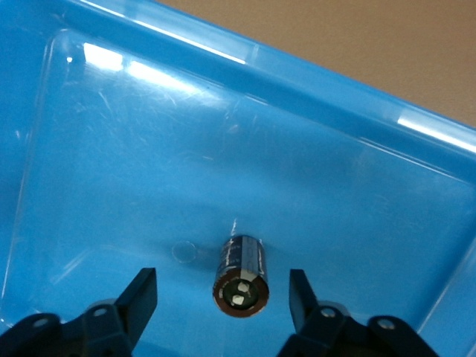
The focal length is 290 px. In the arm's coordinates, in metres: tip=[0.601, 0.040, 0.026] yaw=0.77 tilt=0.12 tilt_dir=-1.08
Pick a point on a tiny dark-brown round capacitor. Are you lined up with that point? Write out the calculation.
Tiny dark-brown round capacitor: pixel (242, 275)
Spot straight below the gripper: (222, 290)
Error right in the picture ≈ 0.012 m
Error up in the picture ≈ 0.015 m
Picture right, in the arm's axes = (cos(yaw), sin(yaw)) = (cos(0.77), sin(0.77)) = (0.718, 0.696)
Picture up, in the arm's axes = (-sin(yaw), cos(yaw)) = (-0.696, 0.718)
Move = error right * picture right + error up * picture up = 0.012 * (0.718, 0.696) + 0.015 * (-0.696, 0.718) = (-0.002, 0.019) m
Target = tip + move = (0.601, 0.040) + (-0.002, 0.019) = (0.599, 0.059) m
Length of the move = sqrt((-0.002)^2 + 0.019^2) = 0.019 m
Lined up (within 0.02 m)? 0.019 < 0.02, so yes
